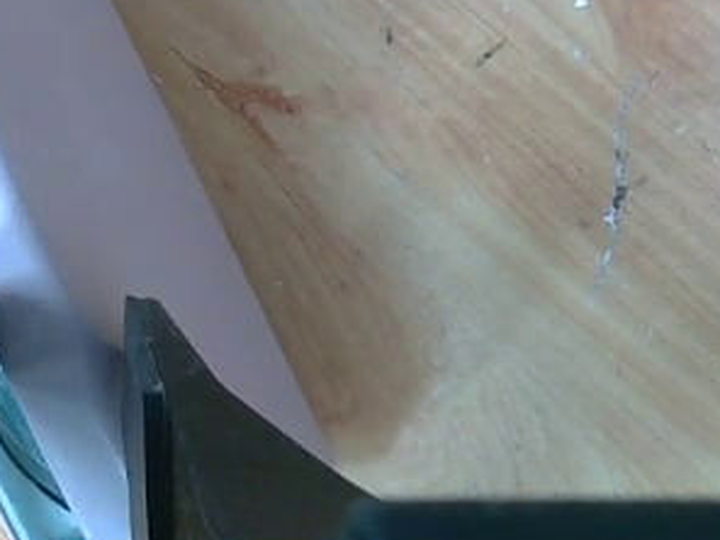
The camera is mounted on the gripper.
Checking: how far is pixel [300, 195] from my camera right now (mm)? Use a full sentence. The distance from the camera to pixel [300, 195] is 216 mm.
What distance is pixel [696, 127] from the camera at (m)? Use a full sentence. The camera sees pixel [696, 127] at a depth of 0.20 m.
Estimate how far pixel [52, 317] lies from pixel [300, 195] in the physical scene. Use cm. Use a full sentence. The distance of pixel [300, 195] from pixel [52, 317] is about 8 cm.
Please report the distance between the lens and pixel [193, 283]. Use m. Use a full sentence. The camera sees pixel [193, 283] at a depth of 0.18 m.
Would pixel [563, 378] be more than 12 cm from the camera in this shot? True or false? true
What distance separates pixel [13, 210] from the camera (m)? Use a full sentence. Along the camera's viewing axis, pixel [13, 210] is 0.14 m out.
